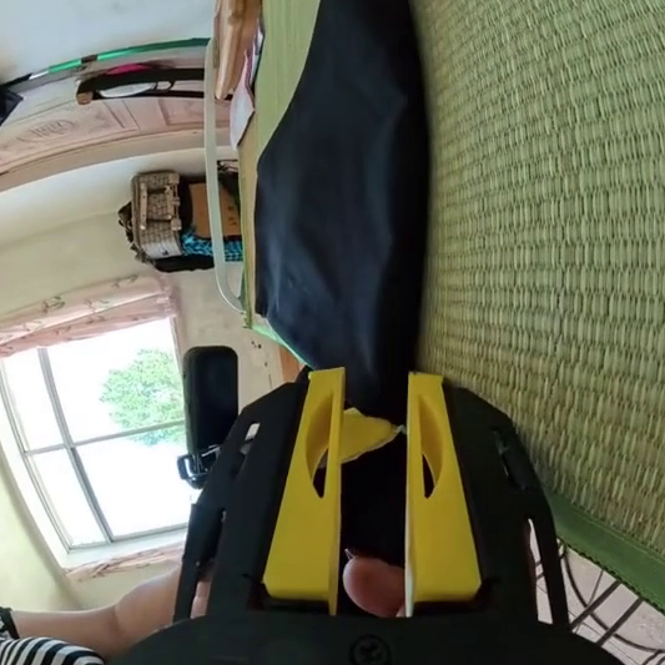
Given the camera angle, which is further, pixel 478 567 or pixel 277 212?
pixel 277 212

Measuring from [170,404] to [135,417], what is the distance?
36.2 centimetres

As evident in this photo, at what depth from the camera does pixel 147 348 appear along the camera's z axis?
273.1cm

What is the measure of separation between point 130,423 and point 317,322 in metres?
3.255

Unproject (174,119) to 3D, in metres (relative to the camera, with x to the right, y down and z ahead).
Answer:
(-0.780, -1.051, 1.477)

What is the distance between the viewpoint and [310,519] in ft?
0.220

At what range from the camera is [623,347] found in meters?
0.072

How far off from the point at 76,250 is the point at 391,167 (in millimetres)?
3005

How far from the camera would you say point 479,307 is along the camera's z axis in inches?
5.11

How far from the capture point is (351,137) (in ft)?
0.625

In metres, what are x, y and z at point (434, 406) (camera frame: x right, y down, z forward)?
(0.030, 0.021, 0.097)

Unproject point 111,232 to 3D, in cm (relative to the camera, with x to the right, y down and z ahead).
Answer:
(-168.2, -80.3, 237.7)

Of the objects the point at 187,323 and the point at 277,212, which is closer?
the point at 277,212

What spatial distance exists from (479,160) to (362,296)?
9.4cm

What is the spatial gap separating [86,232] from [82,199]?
437mm

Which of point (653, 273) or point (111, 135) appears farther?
point (111, 135)

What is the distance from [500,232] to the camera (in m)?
0.115

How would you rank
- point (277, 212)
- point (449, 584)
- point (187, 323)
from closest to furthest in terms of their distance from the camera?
point (449, 584) < point (277, 212) < point (187, 323)

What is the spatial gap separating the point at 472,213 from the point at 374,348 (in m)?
0.082

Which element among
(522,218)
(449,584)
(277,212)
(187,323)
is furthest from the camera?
(187,323)

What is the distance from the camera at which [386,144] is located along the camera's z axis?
0.159m

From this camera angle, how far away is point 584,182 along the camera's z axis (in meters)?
0.079

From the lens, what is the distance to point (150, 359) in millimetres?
2761
